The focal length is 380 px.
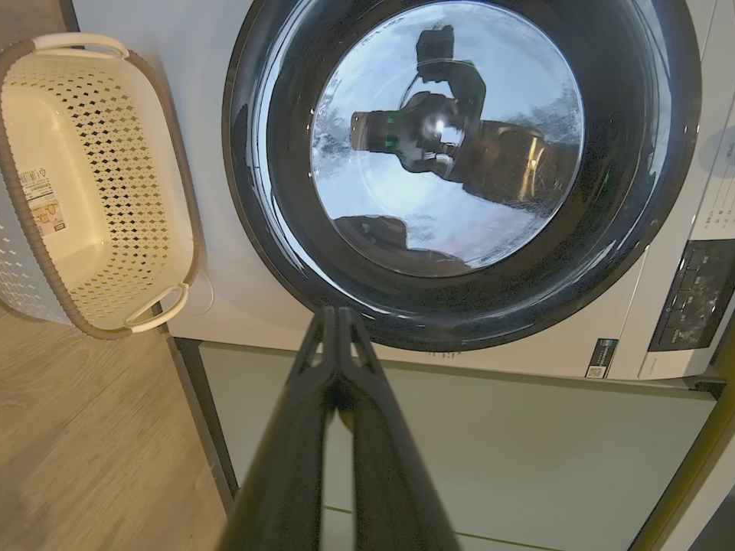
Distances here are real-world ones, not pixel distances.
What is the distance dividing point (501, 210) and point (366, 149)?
177 millimetres

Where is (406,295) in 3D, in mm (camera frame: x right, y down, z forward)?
(49, 25, 493)

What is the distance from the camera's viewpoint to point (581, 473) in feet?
1.93

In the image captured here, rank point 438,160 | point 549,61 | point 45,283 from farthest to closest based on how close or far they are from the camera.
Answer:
1. point 438,160
2. point 549,61
3. point 45,283

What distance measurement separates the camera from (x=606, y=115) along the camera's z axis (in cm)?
37.8

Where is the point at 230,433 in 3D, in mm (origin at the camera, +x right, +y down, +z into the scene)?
(-269, 312, 732)

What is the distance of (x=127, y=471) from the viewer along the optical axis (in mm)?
589

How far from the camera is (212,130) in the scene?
46.3 cm

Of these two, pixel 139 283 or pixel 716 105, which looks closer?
pixel 716 105

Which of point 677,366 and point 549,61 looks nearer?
point 549,61

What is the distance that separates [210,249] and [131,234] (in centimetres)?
11.2

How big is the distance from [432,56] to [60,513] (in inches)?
29.10

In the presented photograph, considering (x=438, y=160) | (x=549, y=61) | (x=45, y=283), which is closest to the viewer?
(x=45, y=283)

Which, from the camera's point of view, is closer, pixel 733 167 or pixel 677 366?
pixel 733 167

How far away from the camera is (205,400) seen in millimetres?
748

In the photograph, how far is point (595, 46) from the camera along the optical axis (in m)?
0.35

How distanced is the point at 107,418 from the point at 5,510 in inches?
6.39

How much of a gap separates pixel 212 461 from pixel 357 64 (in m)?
0.86

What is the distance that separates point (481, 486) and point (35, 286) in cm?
68.9

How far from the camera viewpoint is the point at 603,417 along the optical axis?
1.750 ft

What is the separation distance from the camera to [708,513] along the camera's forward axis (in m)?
0.55

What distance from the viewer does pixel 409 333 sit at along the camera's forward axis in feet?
1.61

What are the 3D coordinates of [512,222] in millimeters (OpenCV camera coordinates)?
(170, -63, 458)
